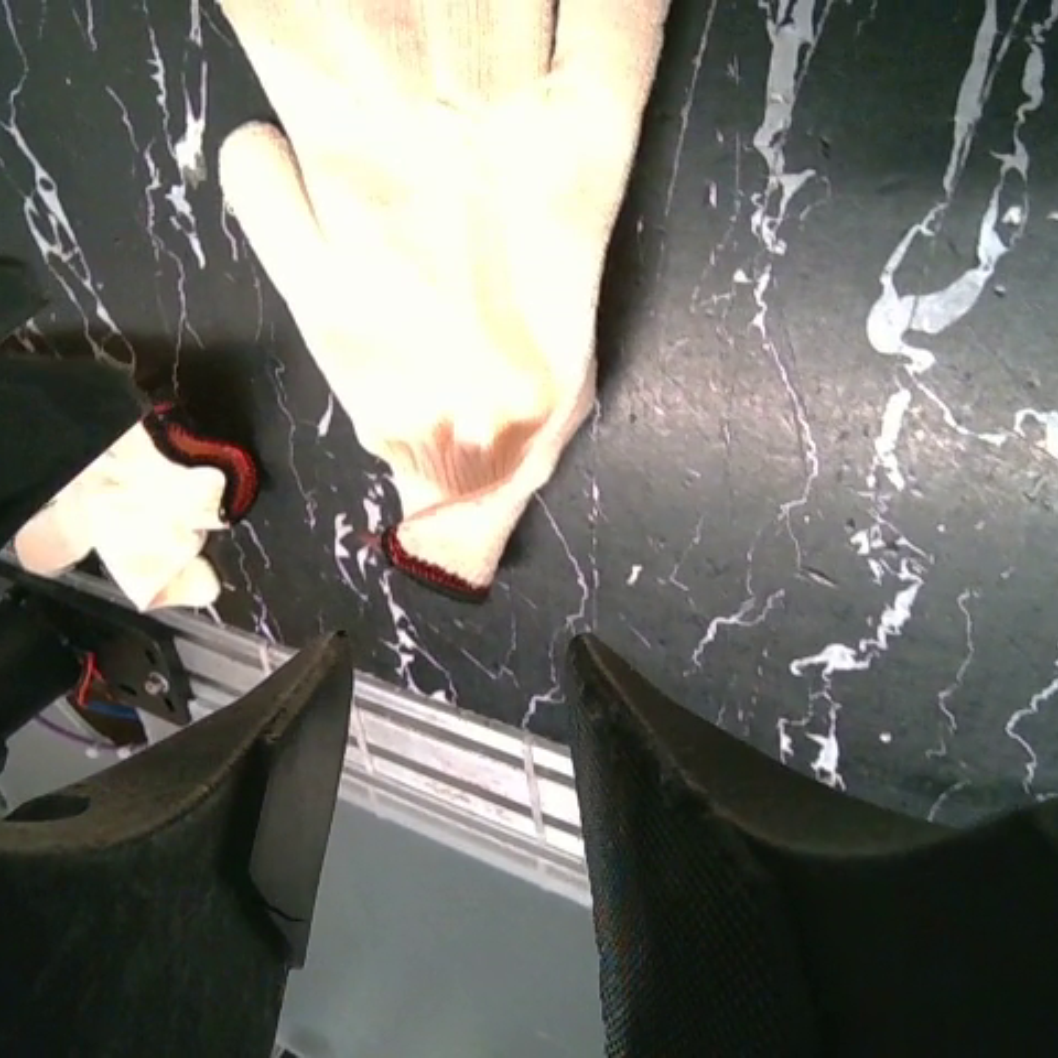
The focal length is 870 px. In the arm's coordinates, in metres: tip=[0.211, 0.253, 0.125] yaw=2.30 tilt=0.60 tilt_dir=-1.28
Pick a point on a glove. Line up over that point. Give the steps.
Glove: pixel (430, 214)
Spot straight below the gripper: (688, 401)
Error right in the picture ≈ -0.074 m
Error up in the picture ≈ 0.039 m
Picture right, in the arm's axes = (cos(yaw), sin(yaw)) = (cos(2.30), sin(2.30)) = (-0.666, 0.746)
Picture up, in the arm's axes = (-sin(yaw), cos(yaw)) = (-0.746, -0.666)
Move = error right · picture right + error up · picture up = -0.074 · (-0.666, 0.746) + 0.039 · (-0.746, -0.666) = (0.020, -0.081) m
Target = tip + move = (0.211, 0.253) + (0.020, -0.081) = (0.231, 0.172) m
Distance to move = √(0.020² + (-0.081)²) = 0.083 m
Lined up before moving (within 0.02 m)? 0.083 ≥ 0.02, so no
